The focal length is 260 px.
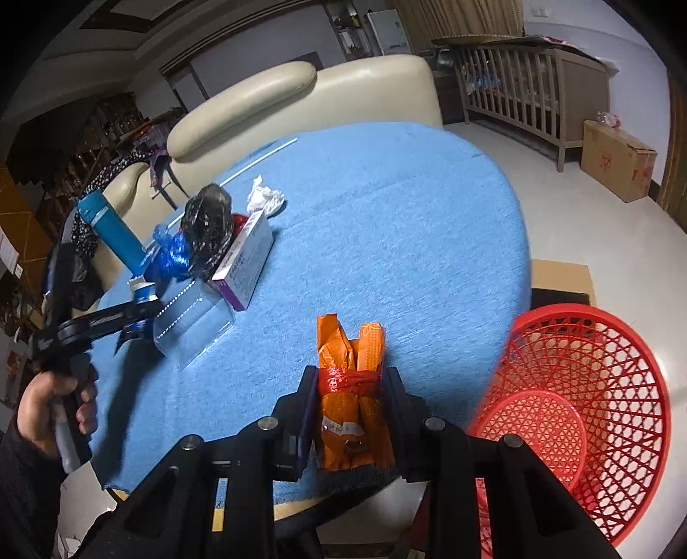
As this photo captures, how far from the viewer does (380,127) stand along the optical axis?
49.1cm

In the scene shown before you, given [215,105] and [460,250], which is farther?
[215,105]

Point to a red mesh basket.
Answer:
[601,344]

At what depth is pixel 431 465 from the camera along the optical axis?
0.200 feet

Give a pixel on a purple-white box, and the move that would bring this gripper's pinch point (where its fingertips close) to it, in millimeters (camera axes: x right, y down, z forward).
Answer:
(244,262), offset (-100, -74, 110)

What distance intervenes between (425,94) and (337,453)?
3.016ft

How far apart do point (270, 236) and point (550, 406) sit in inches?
15.81

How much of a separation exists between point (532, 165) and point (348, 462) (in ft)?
6.353

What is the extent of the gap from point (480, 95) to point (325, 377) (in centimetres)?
251.1

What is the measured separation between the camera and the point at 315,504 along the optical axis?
0.389 ft

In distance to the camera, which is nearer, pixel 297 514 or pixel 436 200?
pixel 297 514

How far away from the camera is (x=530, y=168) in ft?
4.050

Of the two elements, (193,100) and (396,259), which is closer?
(396,259)

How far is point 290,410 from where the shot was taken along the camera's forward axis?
0.268ft

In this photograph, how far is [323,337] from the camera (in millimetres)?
118

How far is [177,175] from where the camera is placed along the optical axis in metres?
0.677

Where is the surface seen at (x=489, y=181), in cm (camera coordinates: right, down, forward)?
(16.3, -13.7, 24.8)

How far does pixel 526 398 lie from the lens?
0.841 feet

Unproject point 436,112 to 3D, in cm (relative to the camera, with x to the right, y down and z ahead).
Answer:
(29.9, -63.6, 68.3)
